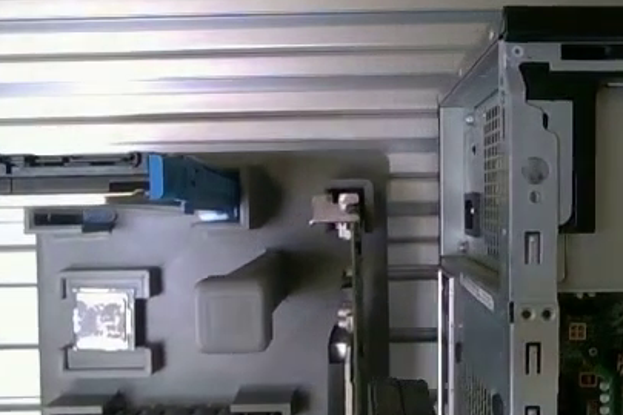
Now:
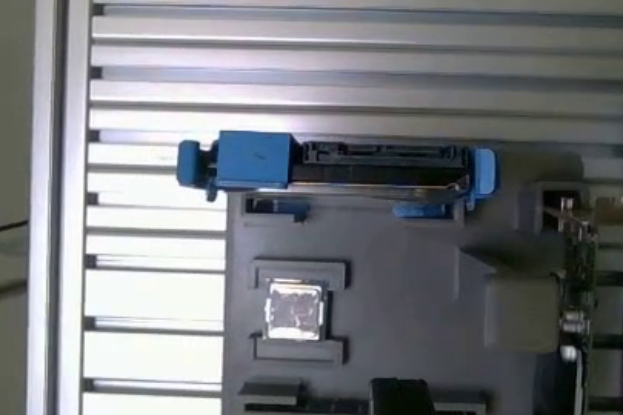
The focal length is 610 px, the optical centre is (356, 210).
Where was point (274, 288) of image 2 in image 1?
[80, 298]
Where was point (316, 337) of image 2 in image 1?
[125, 345]
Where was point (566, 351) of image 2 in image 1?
[339, 348]
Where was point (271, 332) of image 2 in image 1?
[80, 343]
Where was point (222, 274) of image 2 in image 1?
[35, 287]
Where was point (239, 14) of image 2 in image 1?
[40, 27]
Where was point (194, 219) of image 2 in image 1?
[7, 233]
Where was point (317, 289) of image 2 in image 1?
[123, 298]
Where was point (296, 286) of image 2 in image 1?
[101, 296]
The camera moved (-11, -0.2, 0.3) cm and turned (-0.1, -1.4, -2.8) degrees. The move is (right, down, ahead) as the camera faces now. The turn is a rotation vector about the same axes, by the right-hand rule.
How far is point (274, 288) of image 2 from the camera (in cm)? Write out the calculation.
In image 1: (80, 298)
Lens distortion: small
With the camera's turn undone = (80, 298) rotated by (0.1, 1.4, 2.8) degrees = (94, 283)
Shift in x = 94 - 274 = -180 px
Pixels from centre = 94 - 356 = -262 px
Depth = (focal length · move right - pixels from centre · move ahead) / shift = (610 · (-11) - (-262) · 0.3) / (-180) = (-6710 - (-78.6)) / (-180) = -6631.4 / (-180) = 36.8 cm
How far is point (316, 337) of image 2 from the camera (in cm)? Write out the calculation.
In image 1: (125, 345)
Lens distortion: small
With the camera's turn undone = (125, 345) rotated by (0.1, 1.4, 2.8) degrees = (136, 332)
Shift in x = 136 - 316 = -180 px
Pixels from centre = 136 - 356 = -220 px
Depth = (focal length · move right - pixels from centre · move ahead) / shift = (610 · (-11) - (-220) · 0.3) / (-180) = (-6710 - (-66)) / (-180) = -6644 / (-180) = 36.9 cm
